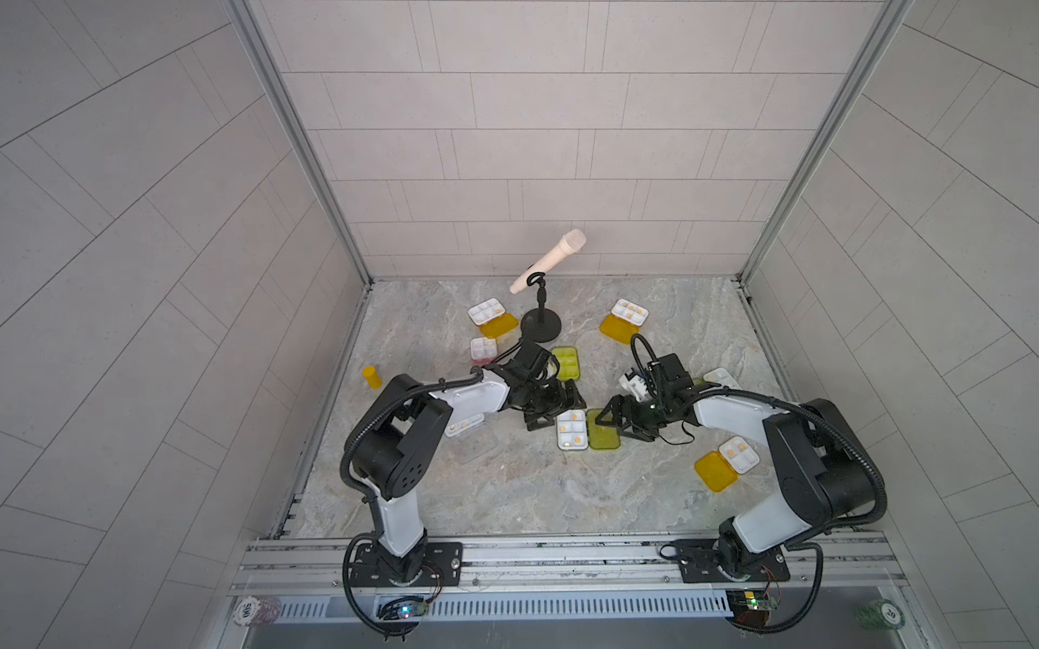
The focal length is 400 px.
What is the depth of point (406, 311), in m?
1.135
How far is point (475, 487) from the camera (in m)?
0.836
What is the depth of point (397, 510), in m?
0.556
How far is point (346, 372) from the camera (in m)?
1.012
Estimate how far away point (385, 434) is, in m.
0.498
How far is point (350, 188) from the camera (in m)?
1.027
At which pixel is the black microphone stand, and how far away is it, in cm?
(541, 324), 109.9 cm
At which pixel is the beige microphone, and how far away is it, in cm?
(575, 240), 87.3 cm
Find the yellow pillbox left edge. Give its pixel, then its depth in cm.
(376, 377), 98.7 cm
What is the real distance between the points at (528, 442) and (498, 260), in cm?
56.7
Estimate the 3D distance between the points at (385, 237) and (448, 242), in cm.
18.2
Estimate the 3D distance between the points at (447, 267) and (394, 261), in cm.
16.1
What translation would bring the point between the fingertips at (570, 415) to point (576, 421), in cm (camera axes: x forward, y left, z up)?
2.9, -1.7, -2.1
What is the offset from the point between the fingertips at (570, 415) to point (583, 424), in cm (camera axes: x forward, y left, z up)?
1.6, -3.2, -2.7
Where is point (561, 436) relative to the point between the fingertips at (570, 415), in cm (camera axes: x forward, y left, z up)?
0.2, 1.8, -4.8
